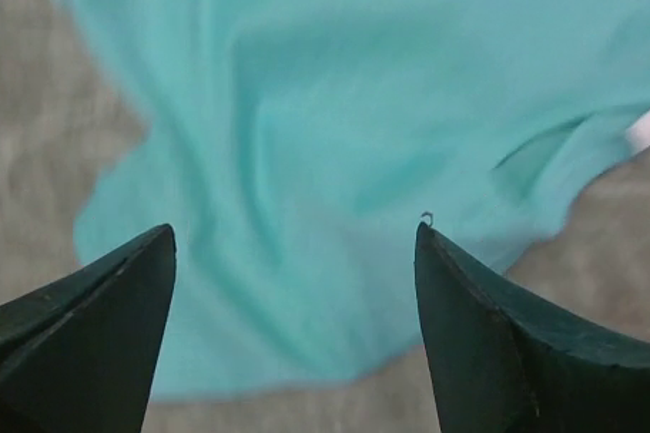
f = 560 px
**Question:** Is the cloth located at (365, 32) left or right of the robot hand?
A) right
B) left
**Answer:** A) right

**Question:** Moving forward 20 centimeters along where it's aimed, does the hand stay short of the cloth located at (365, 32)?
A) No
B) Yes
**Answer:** A) No

